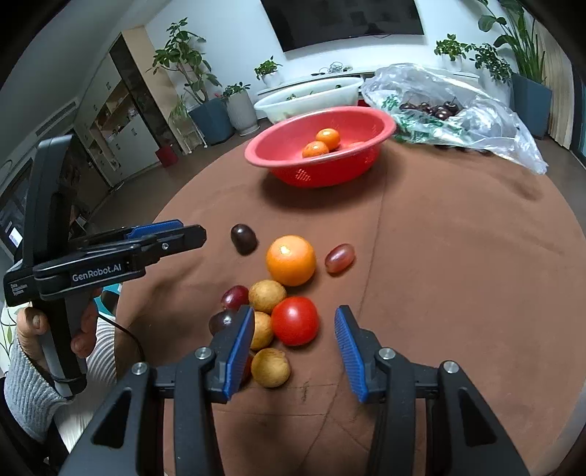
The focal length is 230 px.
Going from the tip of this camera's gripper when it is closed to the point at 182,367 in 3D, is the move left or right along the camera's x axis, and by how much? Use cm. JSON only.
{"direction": "left", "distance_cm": 4.1}

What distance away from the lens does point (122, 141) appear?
9.061 feet

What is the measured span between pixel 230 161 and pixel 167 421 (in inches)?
17.97

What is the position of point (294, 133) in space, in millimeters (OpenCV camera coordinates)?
(1, -193, 324)

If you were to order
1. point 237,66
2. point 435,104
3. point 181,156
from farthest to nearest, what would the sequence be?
1. point 181,156
2. point 237,66
3. point 435,104

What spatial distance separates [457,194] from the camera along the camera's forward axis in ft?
0.618

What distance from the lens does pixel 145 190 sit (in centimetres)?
235.0

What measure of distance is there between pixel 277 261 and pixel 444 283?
4.96 inches

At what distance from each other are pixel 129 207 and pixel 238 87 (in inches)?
75.13

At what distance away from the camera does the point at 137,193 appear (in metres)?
2.460

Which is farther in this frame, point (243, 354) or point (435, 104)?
point (435, 104)

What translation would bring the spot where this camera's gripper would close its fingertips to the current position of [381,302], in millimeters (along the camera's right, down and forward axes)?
(61, -2, 20)

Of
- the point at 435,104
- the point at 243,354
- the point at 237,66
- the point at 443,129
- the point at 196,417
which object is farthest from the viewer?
the point at 237,66

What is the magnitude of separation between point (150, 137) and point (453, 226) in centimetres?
375.4

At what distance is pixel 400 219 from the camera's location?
191mm

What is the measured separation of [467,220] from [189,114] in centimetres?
282.2

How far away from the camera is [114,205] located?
2761 mm

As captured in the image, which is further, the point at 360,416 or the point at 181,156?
the point at 181,156

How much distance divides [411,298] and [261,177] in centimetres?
27.5

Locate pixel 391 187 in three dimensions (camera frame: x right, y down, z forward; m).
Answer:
(0.108, -0.074, 0.225)

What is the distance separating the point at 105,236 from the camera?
6.03 inches

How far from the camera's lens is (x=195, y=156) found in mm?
2410

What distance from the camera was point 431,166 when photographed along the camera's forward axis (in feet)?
0.751

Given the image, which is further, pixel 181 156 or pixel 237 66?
pixel 181 156

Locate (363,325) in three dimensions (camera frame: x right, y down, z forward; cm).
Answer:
(4.7, 4.9, 14.3)

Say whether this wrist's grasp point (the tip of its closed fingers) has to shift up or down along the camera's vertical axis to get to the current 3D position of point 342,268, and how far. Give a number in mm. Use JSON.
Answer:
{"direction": "up", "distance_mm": 25}

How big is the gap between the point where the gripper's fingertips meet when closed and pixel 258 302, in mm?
38
